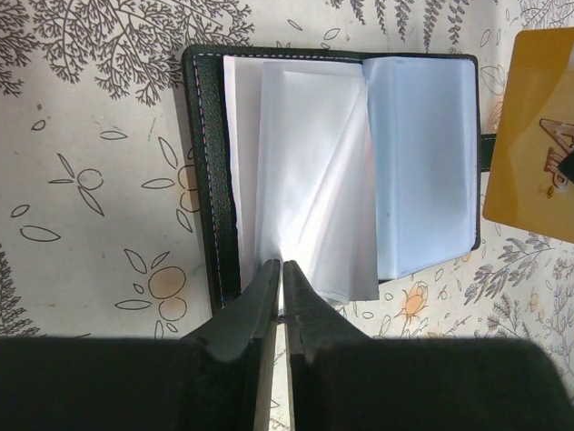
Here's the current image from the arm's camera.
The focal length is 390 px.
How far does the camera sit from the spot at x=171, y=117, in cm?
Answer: about 12.8 cm
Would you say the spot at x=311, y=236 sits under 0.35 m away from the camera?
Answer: yes
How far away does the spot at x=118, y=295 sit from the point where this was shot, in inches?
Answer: about 4.9 in
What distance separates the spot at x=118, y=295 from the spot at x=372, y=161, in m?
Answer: about 0.108 m
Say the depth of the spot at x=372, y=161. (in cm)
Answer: about 16.2 cm
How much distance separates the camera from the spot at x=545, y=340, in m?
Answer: about 0.298 m
